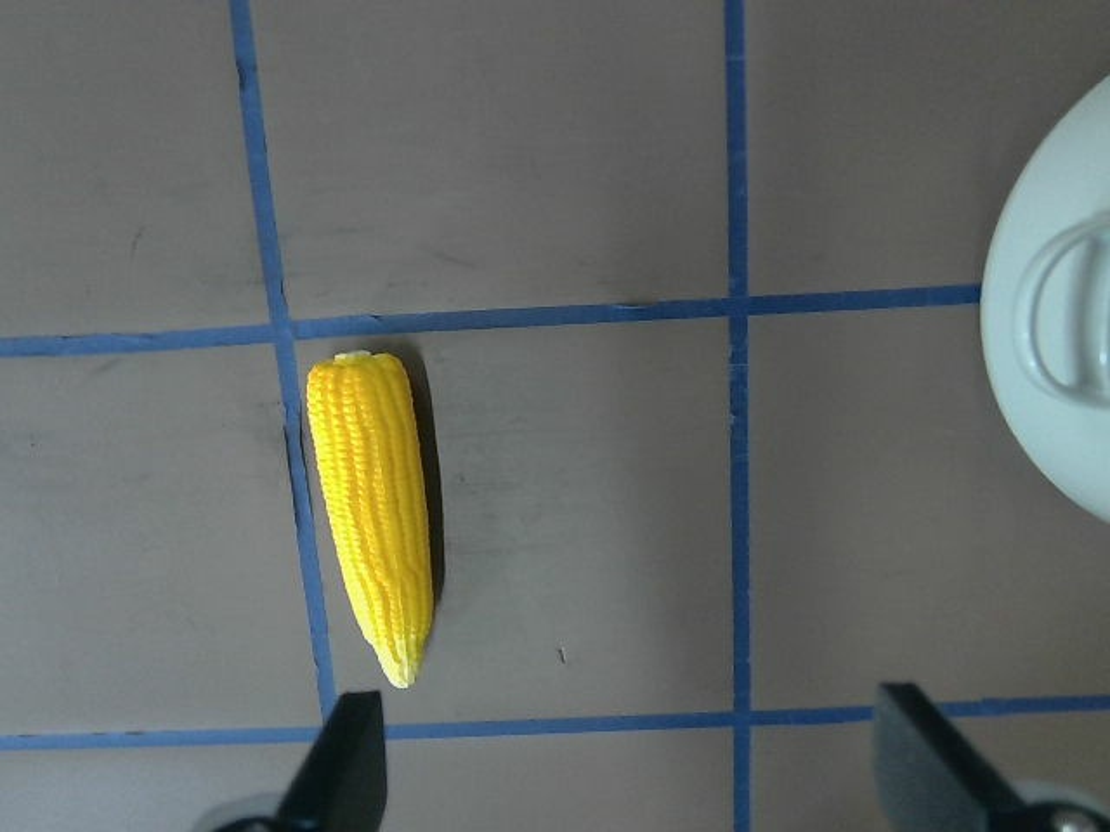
- Any idea how wide the corn is in millimeters?
= 48
- Tell me how far into the scene the corn sits, measured from the camera. Use millimeters.
= 387
- How long is the corn in reality in millimeters?
= 183
